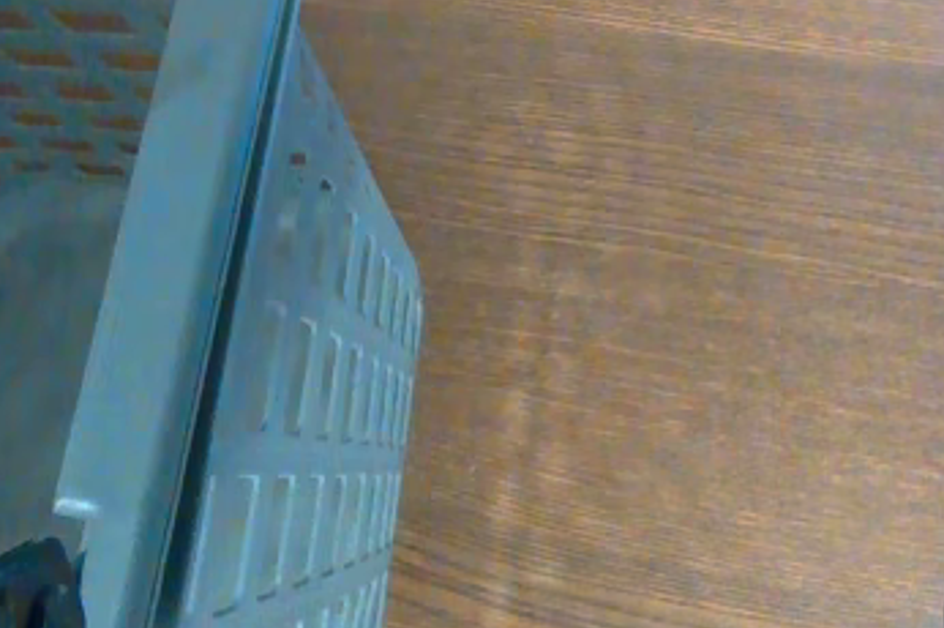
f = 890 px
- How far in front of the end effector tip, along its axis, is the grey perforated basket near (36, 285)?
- Around 28.1 cm to go.
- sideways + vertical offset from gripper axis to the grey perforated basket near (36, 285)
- Shift 21.9 cm left and 10.8 cm down.
